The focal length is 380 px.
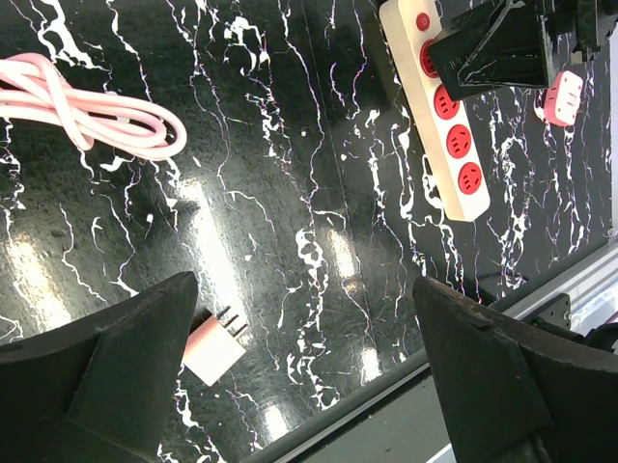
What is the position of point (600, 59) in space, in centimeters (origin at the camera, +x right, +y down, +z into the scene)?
(43.2, -26.2, 55.6)

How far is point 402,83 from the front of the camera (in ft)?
1.283

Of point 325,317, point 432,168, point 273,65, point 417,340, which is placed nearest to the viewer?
point 273,65

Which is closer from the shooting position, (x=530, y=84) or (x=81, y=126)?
(x=81, y=126)

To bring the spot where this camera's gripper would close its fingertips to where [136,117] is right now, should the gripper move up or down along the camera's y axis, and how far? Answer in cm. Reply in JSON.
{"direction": "up", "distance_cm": 10.4}

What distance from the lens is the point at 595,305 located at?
657mm

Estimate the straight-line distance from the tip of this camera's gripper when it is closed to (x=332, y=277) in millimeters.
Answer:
242

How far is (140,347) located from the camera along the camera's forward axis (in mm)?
101

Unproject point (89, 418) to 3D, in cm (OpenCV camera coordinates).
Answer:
(-4.6, 3.8, 7.8)

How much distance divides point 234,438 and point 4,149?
0.309 meters

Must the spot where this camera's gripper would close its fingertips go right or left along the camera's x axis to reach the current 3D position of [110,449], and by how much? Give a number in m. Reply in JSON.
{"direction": "left", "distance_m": 0.045}

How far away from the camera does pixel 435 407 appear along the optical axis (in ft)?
1.608

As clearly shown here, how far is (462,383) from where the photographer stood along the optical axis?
103 millimetres

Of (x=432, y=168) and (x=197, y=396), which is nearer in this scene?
(x=197, y=396)

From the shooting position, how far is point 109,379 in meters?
0.085

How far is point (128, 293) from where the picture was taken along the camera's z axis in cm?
30.0

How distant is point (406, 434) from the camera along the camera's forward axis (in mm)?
471

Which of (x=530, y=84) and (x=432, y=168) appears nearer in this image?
(x=530, y=84)

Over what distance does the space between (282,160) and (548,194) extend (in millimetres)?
424

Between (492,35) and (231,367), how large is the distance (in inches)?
14.01

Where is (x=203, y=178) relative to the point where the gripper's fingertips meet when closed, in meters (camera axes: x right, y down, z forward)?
(-0.088, -0.066, 0.165)

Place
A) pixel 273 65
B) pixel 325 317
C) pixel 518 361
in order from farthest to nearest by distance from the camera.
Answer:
1. pixel 325 317
2. pixel 273 65
3. pixel 518 361

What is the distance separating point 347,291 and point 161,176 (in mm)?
216

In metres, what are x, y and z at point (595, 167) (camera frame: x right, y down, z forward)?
(0.454, -0.108, 0.593)

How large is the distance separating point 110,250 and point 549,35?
353mm

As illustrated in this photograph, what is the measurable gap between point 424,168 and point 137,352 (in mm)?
385

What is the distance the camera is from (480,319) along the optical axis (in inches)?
3.82
